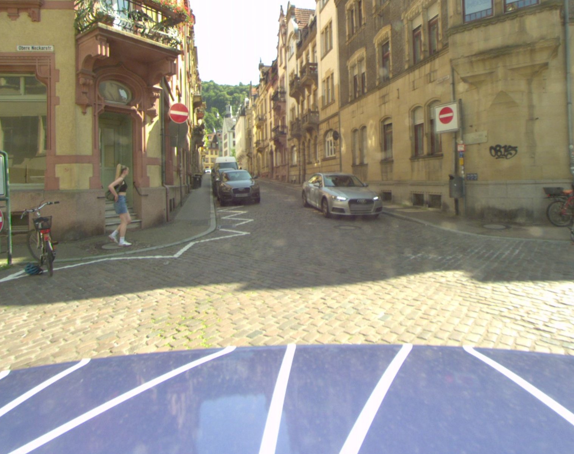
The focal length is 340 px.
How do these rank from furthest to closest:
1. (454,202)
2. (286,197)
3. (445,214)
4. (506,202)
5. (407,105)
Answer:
(286,197) → (407,105) → (445,214) → (454,202) → (506,202)

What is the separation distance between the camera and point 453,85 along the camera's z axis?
9960 mm

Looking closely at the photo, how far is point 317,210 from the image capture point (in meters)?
11.9

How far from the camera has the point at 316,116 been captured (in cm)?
2481

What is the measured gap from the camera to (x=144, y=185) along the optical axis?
373 inches

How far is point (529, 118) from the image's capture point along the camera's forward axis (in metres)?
8.58

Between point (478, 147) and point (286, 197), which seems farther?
point (286, 197)

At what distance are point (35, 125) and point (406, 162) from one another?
13.9 metres

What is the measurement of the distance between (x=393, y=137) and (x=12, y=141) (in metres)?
13.7

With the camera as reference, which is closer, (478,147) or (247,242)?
(247,242)

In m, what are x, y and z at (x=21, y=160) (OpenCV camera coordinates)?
(-8.81, -2.24, 11.34)

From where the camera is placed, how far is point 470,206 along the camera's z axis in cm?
1010

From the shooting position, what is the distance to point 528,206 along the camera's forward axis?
8844 millimetres

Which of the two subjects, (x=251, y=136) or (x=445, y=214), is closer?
(x=445, y=214)

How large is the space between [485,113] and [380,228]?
14.4 ft

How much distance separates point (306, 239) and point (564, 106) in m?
7.70

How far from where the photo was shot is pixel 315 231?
383 inches

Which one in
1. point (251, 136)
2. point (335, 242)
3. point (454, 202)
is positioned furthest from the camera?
point (251, 136)

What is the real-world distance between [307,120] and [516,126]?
16837 mm

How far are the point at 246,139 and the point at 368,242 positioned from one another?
65.6 meters

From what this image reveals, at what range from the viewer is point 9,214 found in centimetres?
807

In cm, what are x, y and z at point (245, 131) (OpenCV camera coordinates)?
(-855, -2005, 6994)

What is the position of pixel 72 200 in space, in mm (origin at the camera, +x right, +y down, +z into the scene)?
(-4952, -647, 8042)
